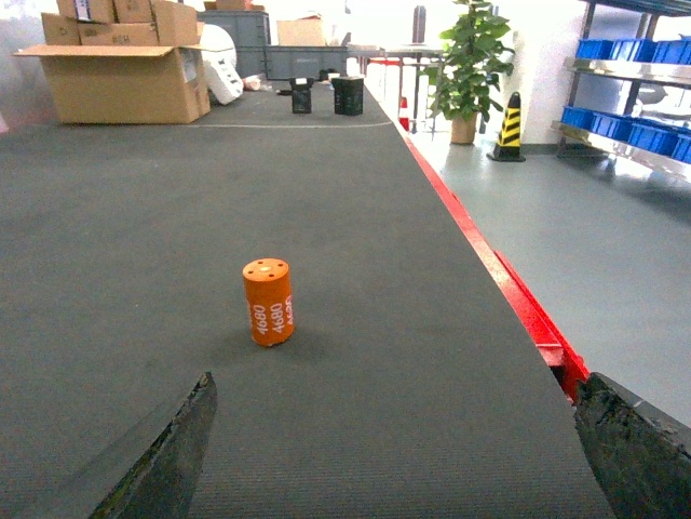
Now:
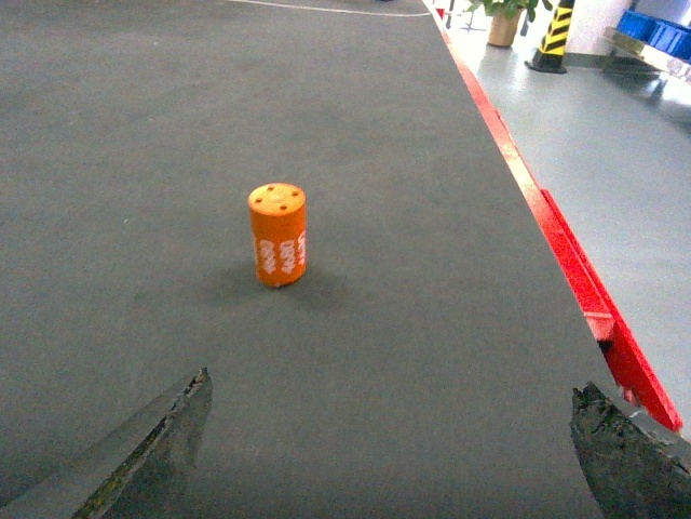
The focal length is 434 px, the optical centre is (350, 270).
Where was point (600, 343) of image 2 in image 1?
[553, 368]
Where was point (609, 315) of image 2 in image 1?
[558, 344]
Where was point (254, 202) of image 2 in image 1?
[246, 273]
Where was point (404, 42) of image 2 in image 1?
[370, 146]
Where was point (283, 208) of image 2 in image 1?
[271, 275]
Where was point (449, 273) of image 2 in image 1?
[418, 323]
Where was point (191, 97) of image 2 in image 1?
[188, 204]
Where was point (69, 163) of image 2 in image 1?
[85, 265]
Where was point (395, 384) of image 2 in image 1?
[376, 414]
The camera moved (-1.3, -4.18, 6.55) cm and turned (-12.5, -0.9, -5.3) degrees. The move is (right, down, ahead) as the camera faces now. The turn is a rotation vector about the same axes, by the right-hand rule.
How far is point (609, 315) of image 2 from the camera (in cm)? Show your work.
In image 1: (558, 344)
Lens distortion: small
Corrected for the turn = (558, 344) rotated by (12.5, 0.9, 5.3) degrees = (559, 268)
Parallax in x = 559 - 609 = -50 px
Pixels from centre = 559 - 350 = 209 px
Depth = (focal length * move right - pixels from centre * move ahead) / parallax = (434 * (-1.3) - 209 * 6.55) / (-50) = (-564.2 - 1368.95) / (-50) = -1933.15 / (-50) = 38.7 cm
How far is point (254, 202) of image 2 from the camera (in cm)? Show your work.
In image 1: (246, 273)
Lens distortion: small
Corrected for the turn = (246, 273) rotated by (12.5, 0.9, 5.3) degrees = (255, 168)
Parallax in y = 168 - 202 = -34 px
Pixels from centre = 168 - 270 = -102 px
Depth = (focal length * move down - pixels from centre * move ahead) / parallax = (434 * (-4.18) - (-102) * 6.55) / (-34) = (-1814.12 - (-668.1)) / (-34) = -1146.02 / (-34) = 33.7 cm
